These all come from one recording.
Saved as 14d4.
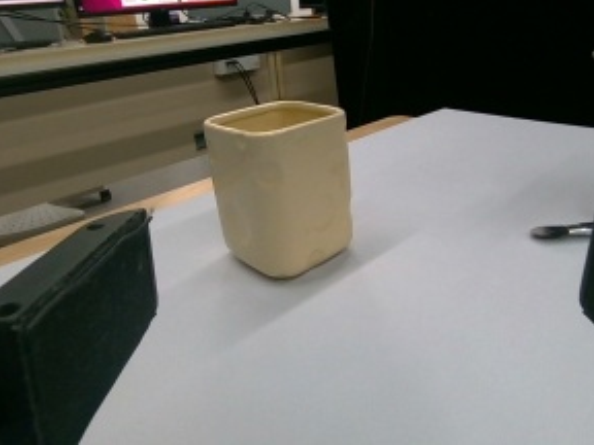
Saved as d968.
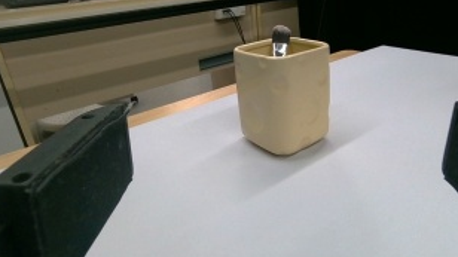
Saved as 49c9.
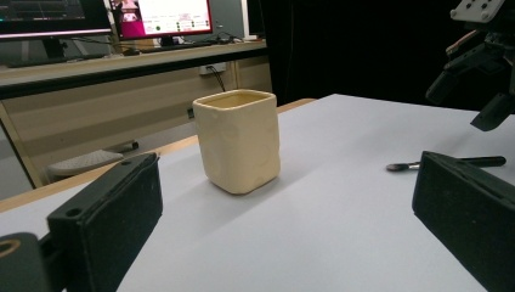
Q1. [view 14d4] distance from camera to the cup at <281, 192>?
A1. 285 mm.

